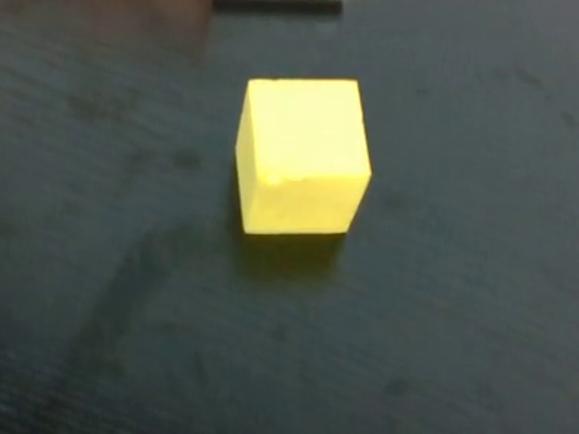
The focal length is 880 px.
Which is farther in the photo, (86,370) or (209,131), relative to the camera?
(209,131)

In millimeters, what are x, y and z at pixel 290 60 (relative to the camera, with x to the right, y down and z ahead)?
(0, -60, 343)

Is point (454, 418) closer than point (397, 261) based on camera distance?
Yes

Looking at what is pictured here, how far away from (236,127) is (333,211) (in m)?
0.054

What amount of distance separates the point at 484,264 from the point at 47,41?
17.7 cm

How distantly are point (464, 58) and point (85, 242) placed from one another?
16.9 cm

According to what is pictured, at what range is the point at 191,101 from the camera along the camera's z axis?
1.063ft

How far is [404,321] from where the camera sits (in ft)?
0.960

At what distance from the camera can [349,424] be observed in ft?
0.887

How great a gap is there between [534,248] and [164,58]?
15.0cm

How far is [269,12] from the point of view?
0.354 metres

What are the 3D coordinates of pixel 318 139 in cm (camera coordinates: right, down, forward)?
(0.9, -2.4, 27.8)

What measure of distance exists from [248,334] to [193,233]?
4.0 centimetres

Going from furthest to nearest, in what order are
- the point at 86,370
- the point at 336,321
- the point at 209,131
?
the point at 209,131, the point at 336,321, the point at 86,370

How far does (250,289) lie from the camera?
0.288 metres

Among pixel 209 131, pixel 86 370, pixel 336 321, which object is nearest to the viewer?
pixel 86 370

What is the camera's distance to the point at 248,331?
280 millimetres

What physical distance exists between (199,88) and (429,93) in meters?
0.088

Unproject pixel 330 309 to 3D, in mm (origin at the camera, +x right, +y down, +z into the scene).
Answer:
(13, 30, 290)

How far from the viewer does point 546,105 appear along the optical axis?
354 mm

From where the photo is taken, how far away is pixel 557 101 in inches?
14.04

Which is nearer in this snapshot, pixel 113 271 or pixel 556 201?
pixel 113 271

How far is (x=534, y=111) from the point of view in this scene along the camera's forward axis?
1.153 ft
